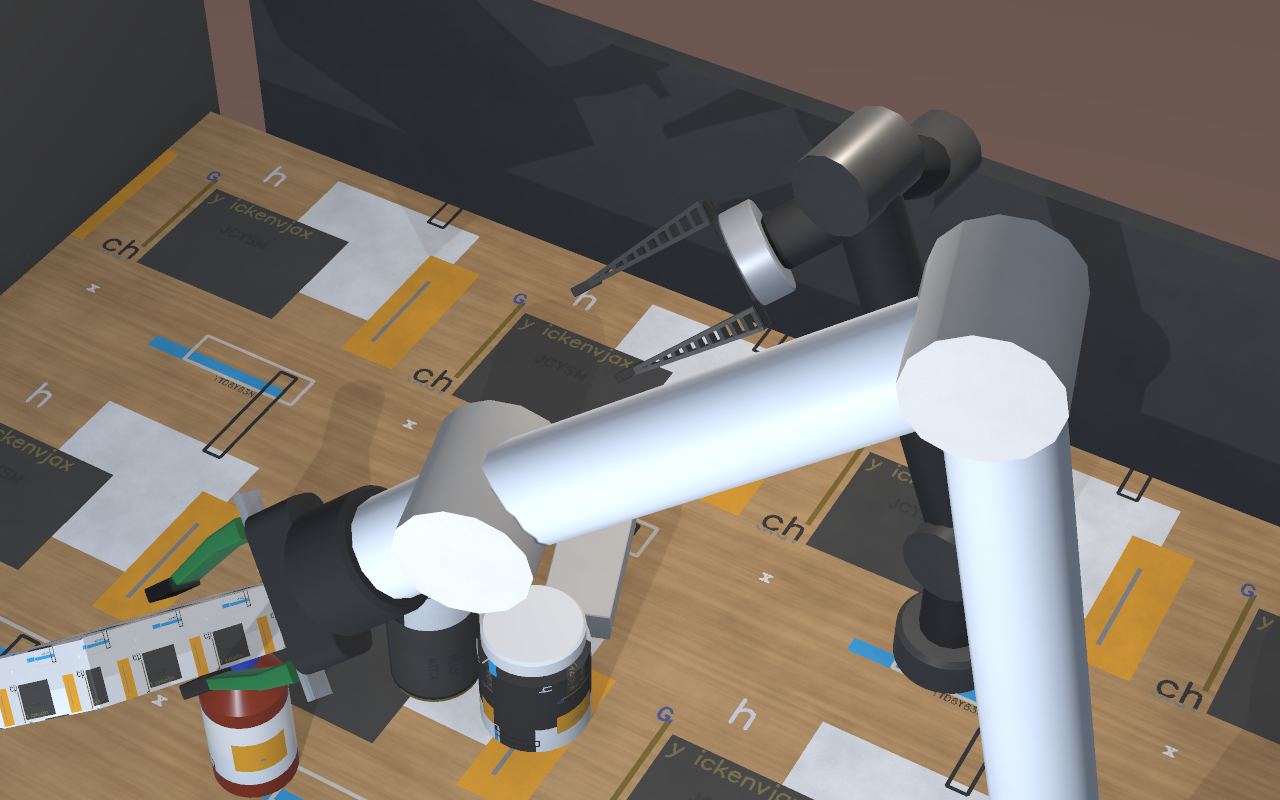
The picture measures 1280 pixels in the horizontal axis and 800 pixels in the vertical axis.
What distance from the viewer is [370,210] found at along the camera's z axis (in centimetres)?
207.3

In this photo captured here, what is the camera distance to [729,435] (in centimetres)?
110.5

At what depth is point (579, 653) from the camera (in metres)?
1.61

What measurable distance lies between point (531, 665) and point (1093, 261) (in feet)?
1.95

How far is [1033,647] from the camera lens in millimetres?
1148

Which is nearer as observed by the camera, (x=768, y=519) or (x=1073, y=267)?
(x=1073, y=267)

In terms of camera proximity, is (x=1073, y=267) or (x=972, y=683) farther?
(x=972, y=683)

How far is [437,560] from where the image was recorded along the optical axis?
3.954 ft

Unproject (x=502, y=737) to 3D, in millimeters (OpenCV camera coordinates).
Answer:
(-96, 236, 1650)

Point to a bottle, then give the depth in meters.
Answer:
[251, 735], 1.581 meters

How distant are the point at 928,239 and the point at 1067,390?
3.106ft

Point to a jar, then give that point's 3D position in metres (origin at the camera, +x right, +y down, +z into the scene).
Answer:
(535,671), at (-0.070, 0.183, 1.593)

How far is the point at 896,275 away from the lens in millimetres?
1507

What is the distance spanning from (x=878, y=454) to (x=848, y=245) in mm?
392

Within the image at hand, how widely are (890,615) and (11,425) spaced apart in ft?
2.34

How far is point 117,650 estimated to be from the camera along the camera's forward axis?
50.89 inches

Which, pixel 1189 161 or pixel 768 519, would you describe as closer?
pixel 768 519

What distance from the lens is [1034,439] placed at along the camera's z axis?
1.03 meters

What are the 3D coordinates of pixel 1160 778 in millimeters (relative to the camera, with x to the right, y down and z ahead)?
(363, 264, 1648)
